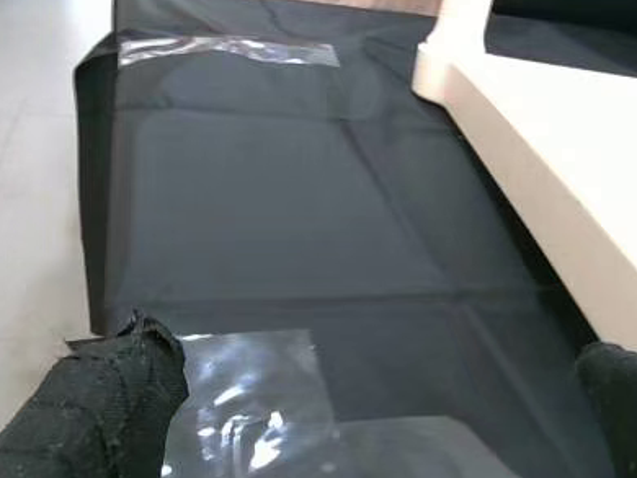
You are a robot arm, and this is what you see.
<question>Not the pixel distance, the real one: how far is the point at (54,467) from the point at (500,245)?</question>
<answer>Approx. 27.1 cm.</answer>
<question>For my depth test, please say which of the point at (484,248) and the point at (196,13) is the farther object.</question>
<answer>The point at (196,13).</answer>
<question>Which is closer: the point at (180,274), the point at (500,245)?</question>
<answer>The point at (180,274).</answer>
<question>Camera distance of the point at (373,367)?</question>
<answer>Approx. 22.6 cm.</answer>
